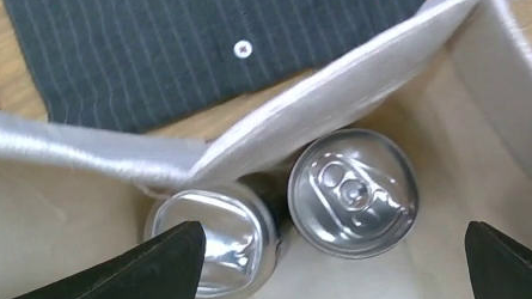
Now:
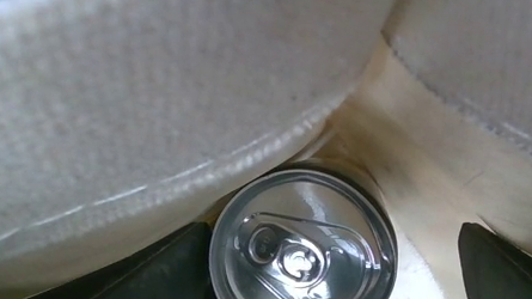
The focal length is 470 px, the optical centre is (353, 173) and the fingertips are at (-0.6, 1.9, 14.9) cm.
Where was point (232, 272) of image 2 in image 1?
[303, 186]
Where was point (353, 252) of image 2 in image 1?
[392, 197]
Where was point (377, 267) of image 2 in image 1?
[404, 211]
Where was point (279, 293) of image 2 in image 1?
[331, 210]
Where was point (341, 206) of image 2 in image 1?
[390, 162]
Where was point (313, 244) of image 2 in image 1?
[367, 183]
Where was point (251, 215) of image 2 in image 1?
[330, 154]
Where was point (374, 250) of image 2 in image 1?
[405, 199]
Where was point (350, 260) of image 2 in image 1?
[389, 201]
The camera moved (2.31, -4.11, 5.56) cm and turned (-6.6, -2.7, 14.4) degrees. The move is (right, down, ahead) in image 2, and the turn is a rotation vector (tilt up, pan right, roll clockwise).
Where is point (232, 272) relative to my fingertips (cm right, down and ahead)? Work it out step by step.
Match in image 1: (303, 186)
Lens distortion: small
Without the rotation = (303, 186) rotated by (6.6, 2.7, -14.4) degrees = (323, 142)
Parallax in y = 142 - 272 = -130 px
Pixels from centre = 142 - 173 = -31 px
Depth = (focal length · move down - pixels from centre · move ahead) / parallax = (470 · (-4.11) - (-31) · 5.56) / (-130) = (-1931.7 - (-172.36)) / (-130) = -1759.34 / (-130) = 13.5 cm
Right of the camera = (x - centre x) · depth / focal length = (232 - 353) · 13.5 / 470 = -3.5 cm
Down from the camera = (y - centre y) · depth / focal length = (272 - 173) · 13.5 / 470 = 2.8 cm
Offset = (right, down, depth) - fingertips = (-3.5, 2.8, 13.5) - (-0.6, 1.9, 14.9) = (-2.9, 0.9, -1.4) cm
Would the fingertips close on that exact spot? maybe
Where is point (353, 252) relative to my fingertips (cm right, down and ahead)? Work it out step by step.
Match in image 1: (392, 197)
Lens distortion: small
Without the rotation = (392, 197) rotated by (6.6, 2.7, -14.4) degrees = (412, 130)
Parallax in y = 130 - 252 = -122 px
Pixels from centre = 130 - 173 = -43 px
Depth = (focal length · move down - pixels from centre · move ahead) / parallax = (470 · (-4.11) - (-43) · 5.56) / (-122) = (-1931.7 - (-239.08)) / (-122) = -1692.62 / (-122) = 13.9 cm
Right of the camera = (x - centre x) · depth / focal length = (353 - 353) · 13.9 / 470 = 0.0 cm
Down from the camera = (y - centre y) · depth / focal length = (252 - 173) · 13.9 / 470 = 2.3 cm
Offset = (right, down, depth) - fingertips = (0.0, 2.3, 13.9) - (-0.6, 1.9, 14.9) = (0.6, 0.4, -1.0) cm
Would the fingertips close on that exact spot? yes
